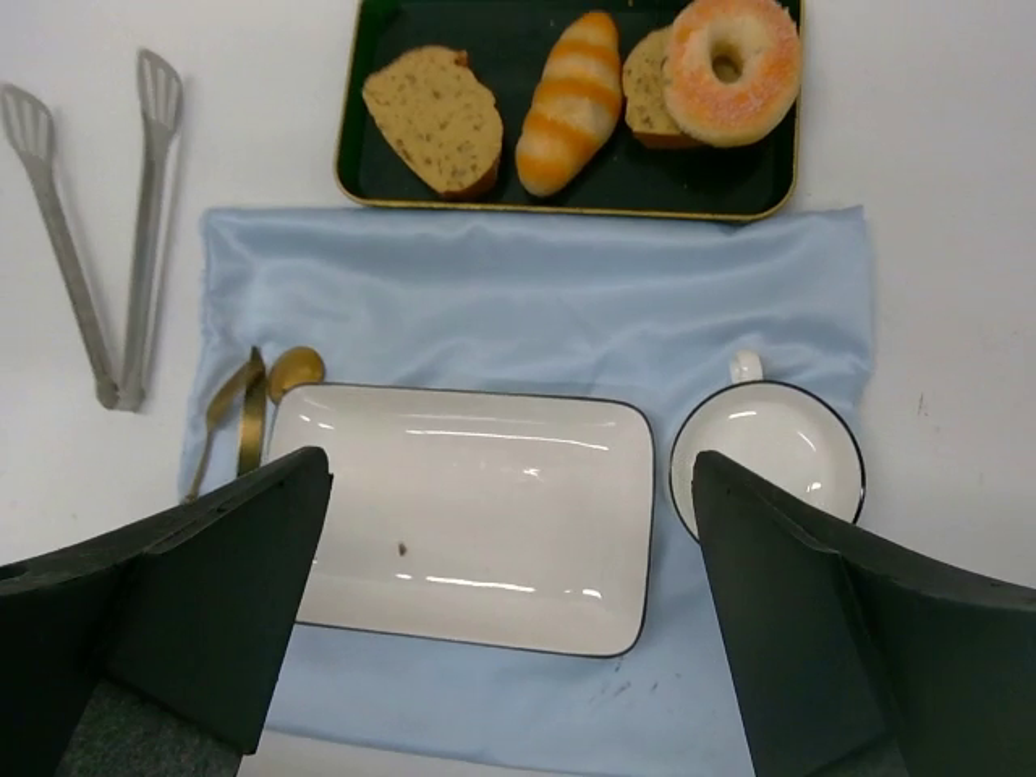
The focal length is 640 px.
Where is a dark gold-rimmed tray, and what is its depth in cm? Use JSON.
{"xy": [724, 185], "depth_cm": 42.3}
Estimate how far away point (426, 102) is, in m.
0.434
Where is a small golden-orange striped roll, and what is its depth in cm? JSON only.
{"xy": [573, 114], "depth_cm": 41.1}
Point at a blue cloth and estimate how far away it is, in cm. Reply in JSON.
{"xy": [620, 308], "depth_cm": 41.7}
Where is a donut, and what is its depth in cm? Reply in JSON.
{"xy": [732, 68], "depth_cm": 38.9}
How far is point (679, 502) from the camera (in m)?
0.358
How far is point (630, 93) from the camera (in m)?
0.416
